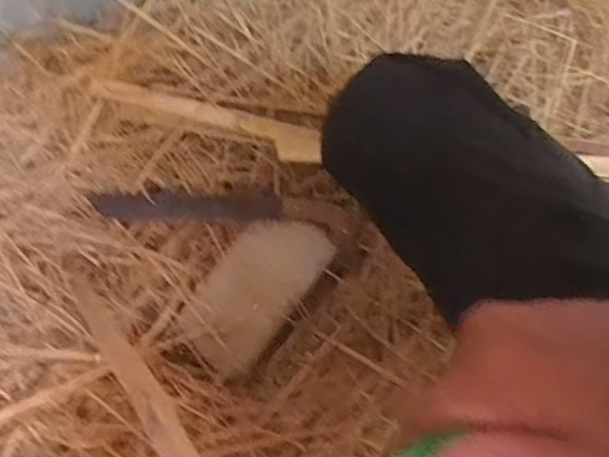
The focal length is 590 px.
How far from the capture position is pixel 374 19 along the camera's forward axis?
0.787m

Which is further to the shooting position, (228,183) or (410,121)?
(228,183)

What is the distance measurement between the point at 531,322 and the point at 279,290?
0.468 m

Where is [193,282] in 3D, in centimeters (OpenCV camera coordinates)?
(-13.5, 6.6, 71.8)

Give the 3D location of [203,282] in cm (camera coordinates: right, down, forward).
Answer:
(-11.9, 6.4, 69.7)

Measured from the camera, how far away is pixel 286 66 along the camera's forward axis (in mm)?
752

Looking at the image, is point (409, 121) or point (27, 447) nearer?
point (409, 121)

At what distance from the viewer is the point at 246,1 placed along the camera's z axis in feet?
2.507

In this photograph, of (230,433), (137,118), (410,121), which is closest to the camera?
(410,121)

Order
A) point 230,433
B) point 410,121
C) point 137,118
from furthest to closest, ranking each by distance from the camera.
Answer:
point 137,118
point 230,433
point 410,121

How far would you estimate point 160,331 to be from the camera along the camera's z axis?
710 mm

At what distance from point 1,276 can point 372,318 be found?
451mm

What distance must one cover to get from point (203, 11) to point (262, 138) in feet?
0.589

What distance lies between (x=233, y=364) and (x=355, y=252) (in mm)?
195

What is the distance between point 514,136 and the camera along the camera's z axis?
0.494 meters

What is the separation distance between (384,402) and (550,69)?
1.593 ft

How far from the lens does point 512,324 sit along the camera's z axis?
250 mm

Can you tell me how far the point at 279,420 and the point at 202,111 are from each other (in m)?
0.374

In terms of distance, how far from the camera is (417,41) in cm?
81.0

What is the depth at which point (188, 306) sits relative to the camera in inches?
27.78

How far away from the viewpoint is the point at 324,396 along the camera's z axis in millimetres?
704

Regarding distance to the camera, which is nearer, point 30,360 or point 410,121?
point 410,121

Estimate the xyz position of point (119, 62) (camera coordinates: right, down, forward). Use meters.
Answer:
(-0.224, -0.201, 0.715)
